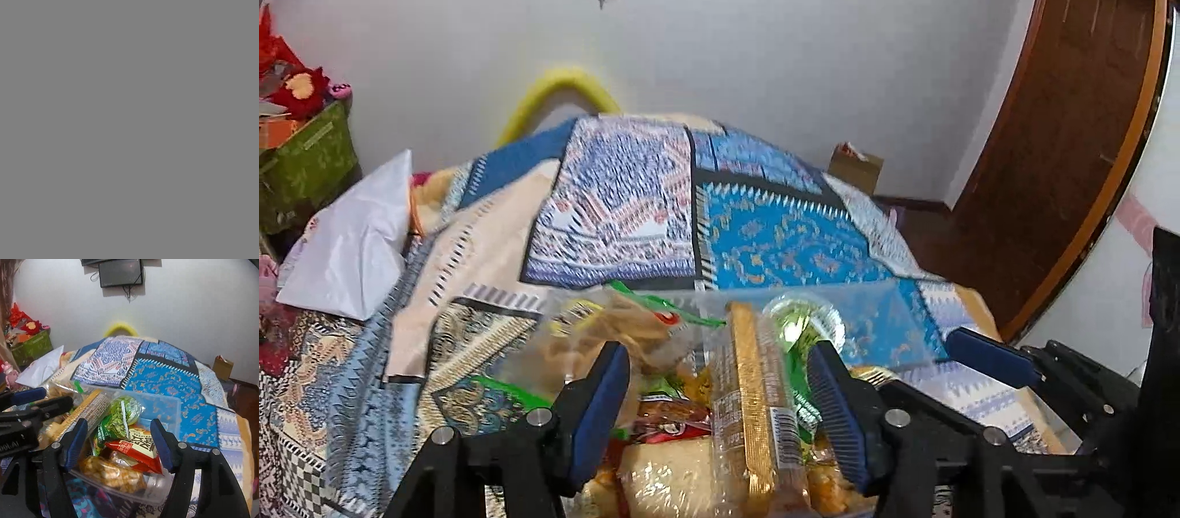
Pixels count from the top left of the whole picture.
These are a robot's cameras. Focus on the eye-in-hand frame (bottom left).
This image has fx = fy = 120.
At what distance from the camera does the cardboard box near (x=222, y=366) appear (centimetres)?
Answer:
About 89.6 centimetres.
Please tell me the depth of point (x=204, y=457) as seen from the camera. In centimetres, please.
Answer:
About 6.4 centimetres.
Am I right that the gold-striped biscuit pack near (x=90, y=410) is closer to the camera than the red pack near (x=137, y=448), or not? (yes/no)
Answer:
No.
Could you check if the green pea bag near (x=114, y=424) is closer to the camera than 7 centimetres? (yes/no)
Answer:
No.
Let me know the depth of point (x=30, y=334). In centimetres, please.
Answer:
About 101.1 centimetres.
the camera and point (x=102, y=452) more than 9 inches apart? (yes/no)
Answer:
No.
